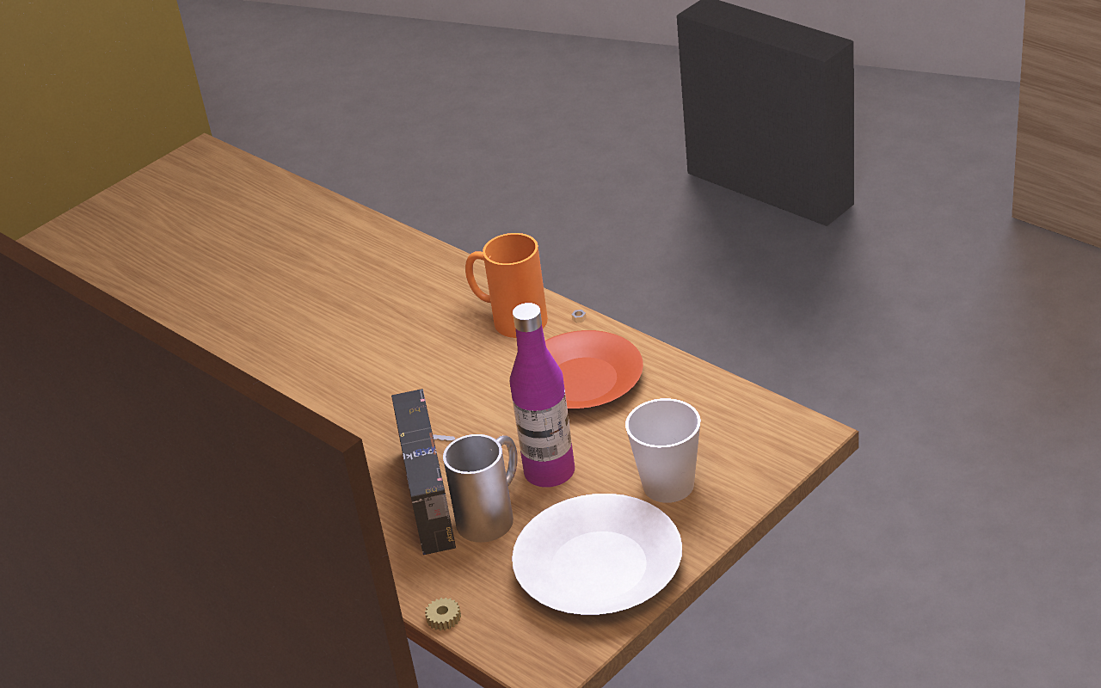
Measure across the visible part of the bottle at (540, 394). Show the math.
Physical size: about 5.9 cm
Opposite edges: (512, 398), (564, 391)
Size in pixels = sqrt((564 - 512)^2 + (398 - 391)^2) = 52 px
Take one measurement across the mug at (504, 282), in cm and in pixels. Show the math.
Physical size: about 13.0 cm
Opposite edges: (498, 235), (512, 337)
Size in pixels = sqrt((512 - 498)^2 + (337 - 235)^2) = 103 px
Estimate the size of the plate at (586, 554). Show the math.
Physical size: about 18.3 cm
Opposite edges: (513, 554), (681, 554)
Size in pixels = 681 - 513 = 168 px
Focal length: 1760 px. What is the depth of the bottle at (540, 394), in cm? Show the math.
Depth = focal length * physical size / size in pixels = 1760 * 5.9 / 52 = 199.7 cm
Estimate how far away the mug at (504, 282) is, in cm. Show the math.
Depth = focal length * physical size / size in pixels = 1760 * 13.0 / 103 = 222.1 cm
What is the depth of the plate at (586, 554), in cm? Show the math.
Depth = focal length * physical size / size in pixels = 1760 * 18.3 / 168 = 191.7 cm
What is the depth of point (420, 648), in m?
3.087
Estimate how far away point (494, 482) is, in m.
1.920
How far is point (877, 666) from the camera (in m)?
2.946
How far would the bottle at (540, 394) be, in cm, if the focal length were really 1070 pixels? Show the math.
Depth = focal length * physical size / size in pixels = 1070 * 5.9 / 52 = 121.4 cm
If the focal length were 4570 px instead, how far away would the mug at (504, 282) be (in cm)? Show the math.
Depth = focal length * physical size / size in pixels = 4570 * 13.0 / 103 = 576.8 cm
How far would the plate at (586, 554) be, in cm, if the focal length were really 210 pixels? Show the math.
Depth = focal length * physical size / size in pixels = 210 * 18.3 / 168 = 22.9 cm
